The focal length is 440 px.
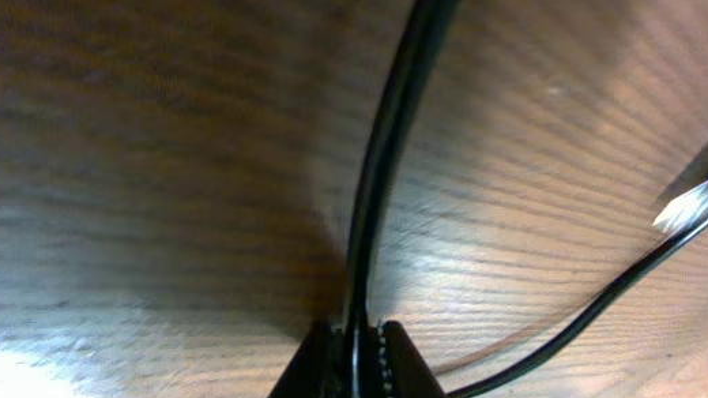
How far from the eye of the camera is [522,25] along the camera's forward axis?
0.223 ft

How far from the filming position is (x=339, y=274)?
8.7cm

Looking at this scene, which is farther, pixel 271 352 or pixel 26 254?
pixel 271 352

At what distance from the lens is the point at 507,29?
0.220ft

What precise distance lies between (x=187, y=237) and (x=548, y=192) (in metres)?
0.080

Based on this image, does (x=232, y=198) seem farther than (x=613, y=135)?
No

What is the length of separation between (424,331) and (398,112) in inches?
2.89

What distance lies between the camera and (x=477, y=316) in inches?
5.10

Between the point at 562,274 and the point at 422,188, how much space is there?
3.16 inches

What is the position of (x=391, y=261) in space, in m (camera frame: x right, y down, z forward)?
(0.008, 0.013, 0.092)

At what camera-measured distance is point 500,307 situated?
0.434ft

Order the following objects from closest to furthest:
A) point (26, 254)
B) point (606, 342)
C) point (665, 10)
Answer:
point (26, 254) < point (665, 10) < point (606, 342)

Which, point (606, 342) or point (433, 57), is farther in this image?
point (606, 342)

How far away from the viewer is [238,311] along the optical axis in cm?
8.1

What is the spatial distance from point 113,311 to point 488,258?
8.2 cm

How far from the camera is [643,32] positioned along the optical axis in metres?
0.081

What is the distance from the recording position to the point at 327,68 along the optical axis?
58mm

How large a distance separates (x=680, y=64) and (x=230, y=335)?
0.358 feet

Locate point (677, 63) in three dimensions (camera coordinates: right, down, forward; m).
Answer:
(0.069, -0.029, 0.093)

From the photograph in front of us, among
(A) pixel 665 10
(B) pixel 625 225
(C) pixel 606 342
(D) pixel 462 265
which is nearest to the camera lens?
(A) pixel 665 10

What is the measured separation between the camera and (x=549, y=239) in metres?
0.118

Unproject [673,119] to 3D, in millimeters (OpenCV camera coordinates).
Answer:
(79, -20, 107)

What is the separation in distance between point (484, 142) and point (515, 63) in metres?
0.015
